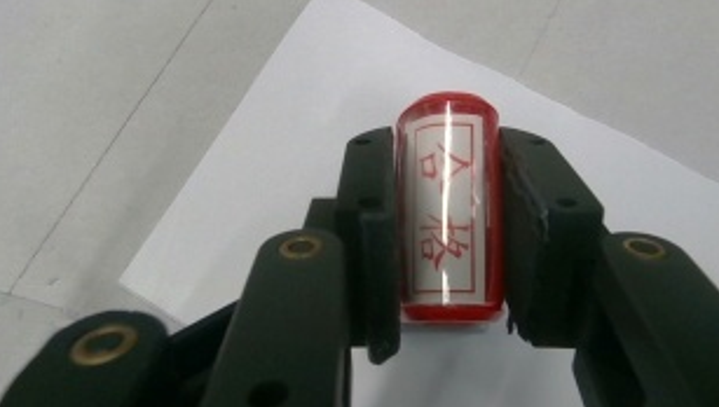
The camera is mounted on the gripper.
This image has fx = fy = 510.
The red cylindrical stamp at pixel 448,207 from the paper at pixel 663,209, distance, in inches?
around 2.7 in
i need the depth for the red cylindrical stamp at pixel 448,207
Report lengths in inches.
around 4.0 in
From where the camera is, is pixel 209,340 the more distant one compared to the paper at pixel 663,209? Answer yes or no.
no
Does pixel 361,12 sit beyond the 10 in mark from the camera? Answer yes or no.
no
